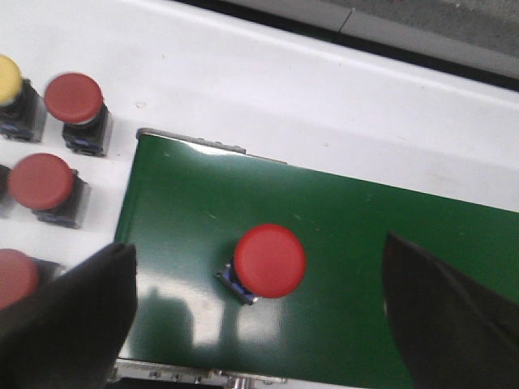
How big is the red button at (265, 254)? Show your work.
True size ≈ 3.8 cm
Edges: (251, 229), (288, 293)
Size in the image = √((288 - 251)² + (293 - 229)²) = 74 px
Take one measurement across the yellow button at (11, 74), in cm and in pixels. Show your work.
True size ≈ 2.8 cm
Edges: (11, 59), (11, 100)
Size in the image = 100 - 59 = 41 px
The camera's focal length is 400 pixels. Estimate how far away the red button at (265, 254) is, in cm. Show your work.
Distance = focal length · true size / size in the image = 400 · 3.8 / 74 = 20.5 cm
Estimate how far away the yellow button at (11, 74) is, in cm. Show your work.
Distance = focal length · true size / size in the image = 400 · 2.8 / 41 = 27.3 cm
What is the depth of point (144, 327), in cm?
25.6
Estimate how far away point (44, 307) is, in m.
0.077
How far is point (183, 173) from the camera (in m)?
0.287
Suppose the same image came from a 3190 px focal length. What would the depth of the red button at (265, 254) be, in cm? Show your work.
Distance = focal length · true size / size in the image = 3190 · 3.8 / 74 = 163.8 cm
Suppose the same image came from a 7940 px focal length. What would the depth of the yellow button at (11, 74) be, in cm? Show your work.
Distance = focal length · true size / size in the image = 7940 · 2.8 / 41 = 542.2 cm
